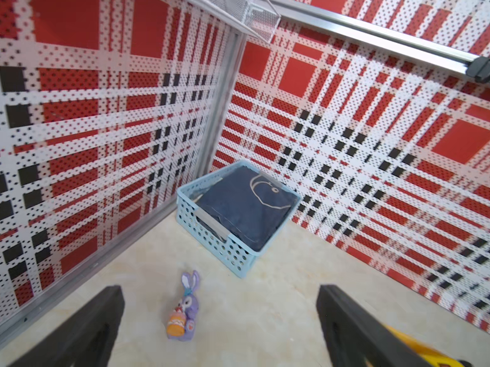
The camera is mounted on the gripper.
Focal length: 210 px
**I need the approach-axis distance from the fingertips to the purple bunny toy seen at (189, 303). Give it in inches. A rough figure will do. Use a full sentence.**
The forward offset of the purple bunny toy seen at (189, 303) from the gripper's fingertips along the gripper's pointing direction is 5 inches.

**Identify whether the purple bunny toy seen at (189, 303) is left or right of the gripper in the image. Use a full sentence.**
For alignment with the purple bunny toy seen at (189, 303), the direction of travel is left.

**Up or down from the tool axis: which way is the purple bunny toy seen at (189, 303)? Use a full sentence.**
In gripper coordinates, pointing straight at the purple bunny toy seen at (189, 303) requires the gripper to move down.

